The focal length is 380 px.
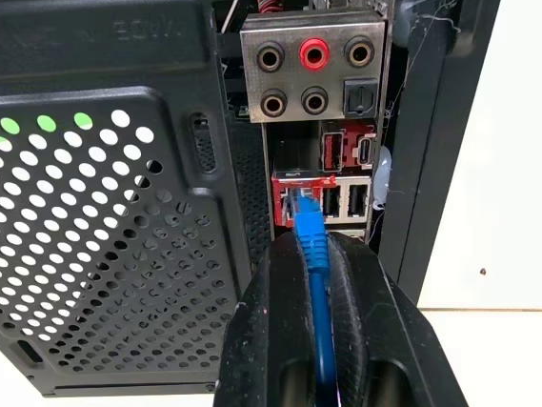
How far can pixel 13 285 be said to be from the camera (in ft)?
0.484

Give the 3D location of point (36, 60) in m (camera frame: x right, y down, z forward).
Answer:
(-0.059, -0.036, 0.095)

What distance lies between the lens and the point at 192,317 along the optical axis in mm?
163

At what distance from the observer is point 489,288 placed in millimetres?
240

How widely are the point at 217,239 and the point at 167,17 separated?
0.073 meters

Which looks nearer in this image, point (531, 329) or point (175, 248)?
point (175, 248)

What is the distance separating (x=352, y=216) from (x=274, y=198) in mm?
28

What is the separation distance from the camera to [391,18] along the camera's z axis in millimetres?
94

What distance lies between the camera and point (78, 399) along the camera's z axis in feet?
0.674

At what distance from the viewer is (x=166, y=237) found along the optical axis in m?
0.133

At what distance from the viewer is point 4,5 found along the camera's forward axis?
0.287 feet

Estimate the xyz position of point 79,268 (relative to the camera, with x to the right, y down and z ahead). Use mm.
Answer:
(-73, 25, 143)

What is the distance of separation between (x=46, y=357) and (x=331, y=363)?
169 mm

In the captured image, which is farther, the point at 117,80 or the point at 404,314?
the point at 117,80

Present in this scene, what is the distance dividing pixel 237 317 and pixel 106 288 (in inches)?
4.06

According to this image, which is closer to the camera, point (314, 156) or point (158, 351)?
point (314, 156)

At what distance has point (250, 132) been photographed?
115mm
